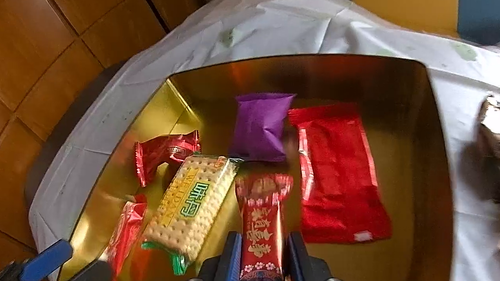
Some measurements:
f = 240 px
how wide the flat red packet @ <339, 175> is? Around 5.4 centimetres, I'd say.
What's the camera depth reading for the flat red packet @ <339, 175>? The camera is 16.5 centimetres from the flat red packet @ <339, 175>.
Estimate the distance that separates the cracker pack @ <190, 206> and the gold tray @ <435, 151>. Roughly 18.2 centimetres.
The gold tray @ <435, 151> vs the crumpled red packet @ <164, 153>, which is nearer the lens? The gold tray, it seems.
